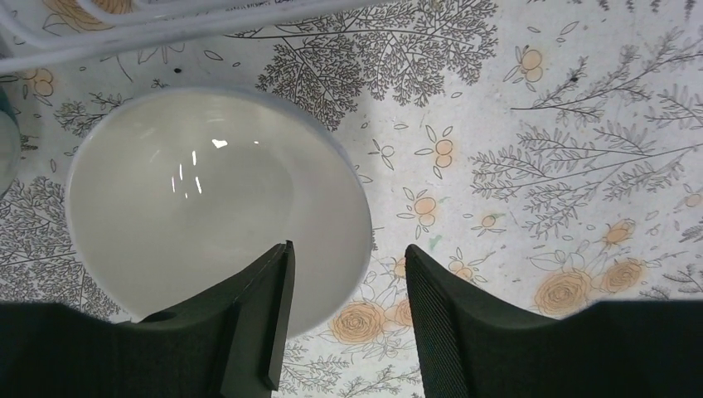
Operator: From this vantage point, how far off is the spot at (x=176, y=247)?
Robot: 17.9 cm.
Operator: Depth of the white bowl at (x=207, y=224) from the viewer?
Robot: 19.1 cm.
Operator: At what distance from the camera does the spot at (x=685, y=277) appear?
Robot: 25.1 cm.
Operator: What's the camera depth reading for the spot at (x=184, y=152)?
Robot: 17.3 cm.
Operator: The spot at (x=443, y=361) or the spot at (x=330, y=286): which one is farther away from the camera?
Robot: The spot at (x=330, y=286).
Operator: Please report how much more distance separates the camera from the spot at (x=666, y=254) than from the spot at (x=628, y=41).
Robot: 6.2 cm.
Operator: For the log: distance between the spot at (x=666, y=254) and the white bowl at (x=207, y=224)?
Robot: 29.8 cm.
